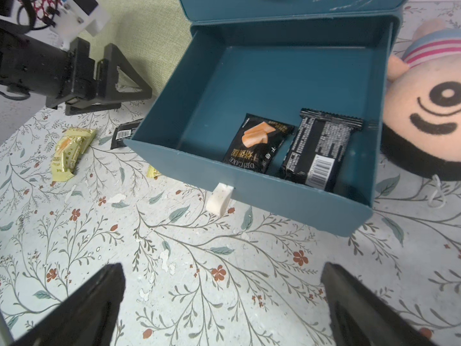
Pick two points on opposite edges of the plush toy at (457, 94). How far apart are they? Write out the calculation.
Real span ≈ 15.6 cm
Opposite edges: (457, 29), (457, 179)
Span in pixels = 179 - 29 = 150 px
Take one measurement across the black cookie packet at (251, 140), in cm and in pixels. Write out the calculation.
Real span ≈ 4.1 cm
Opposite edges: (237, 133), (275, 153)
Span in pixels = √((275 - 237)² + (153 - 133)²) = 43 px
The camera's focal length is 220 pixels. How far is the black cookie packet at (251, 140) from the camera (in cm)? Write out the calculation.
Depth = focal length × real span / span in pixels = 220 × 4.1 / 43 = 21.0 cm
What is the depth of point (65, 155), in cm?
37.6
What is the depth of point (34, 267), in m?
0.31
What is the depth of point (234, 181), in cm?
15.8
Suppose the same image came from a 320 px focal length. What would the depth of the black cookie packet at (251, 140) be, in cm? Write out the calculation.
Depth = focal length × real span / span in pixels = 320 × 4.1 / 43 = 30.5 cm
